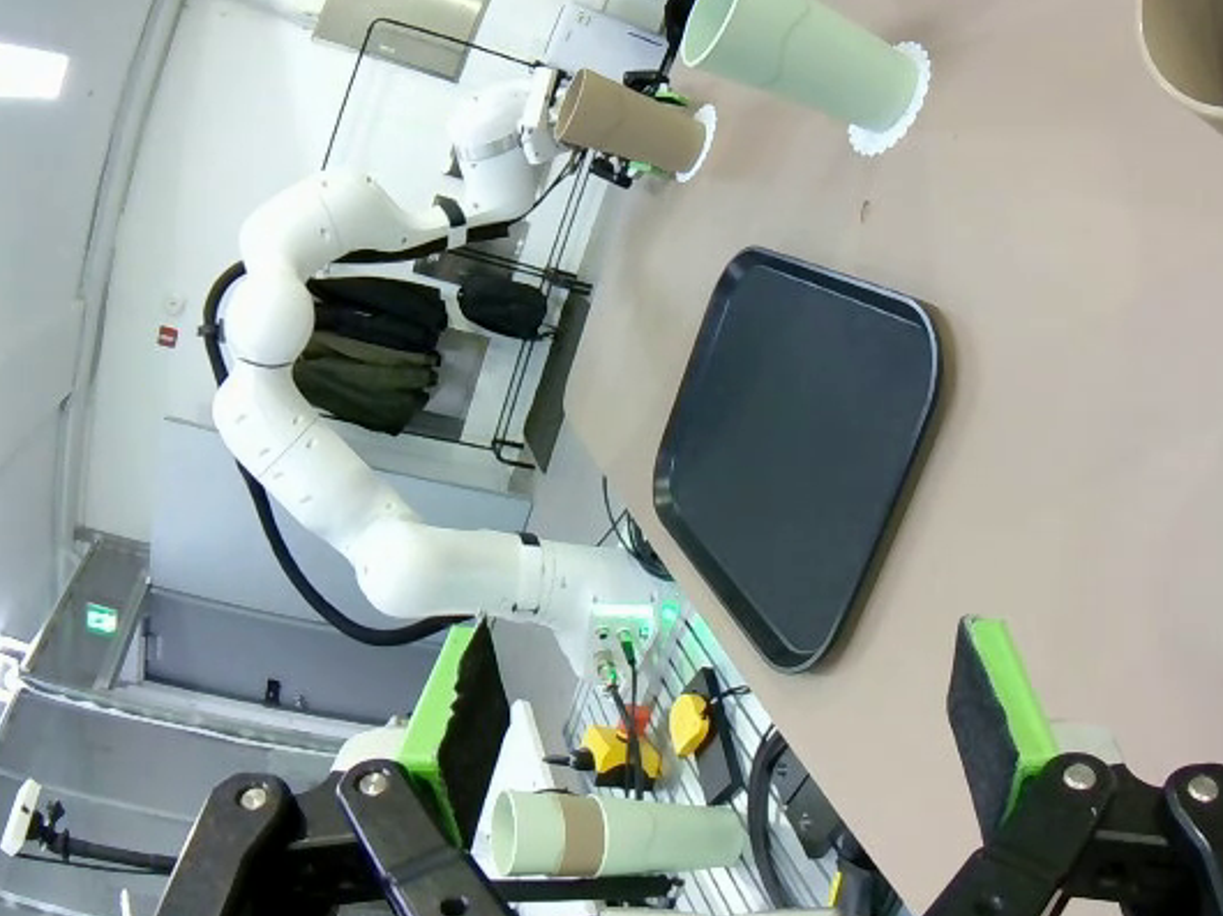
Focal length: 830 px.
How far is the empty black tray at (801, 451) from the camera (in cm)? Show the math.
Actual size ~ 26.7 cm
Edges: (732, 617), (852, 277)
Apparent size = sqrt((852 - 732)**2 + (617 - 277)**2) = 361 px
Depth = focal length * actual size / apparent size = 830 * 26.7 / 361 = 61.4 cm
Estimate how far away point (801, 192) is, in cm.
69.3
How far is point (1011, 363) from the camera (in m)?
0.440
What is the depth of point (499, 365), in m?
4.481
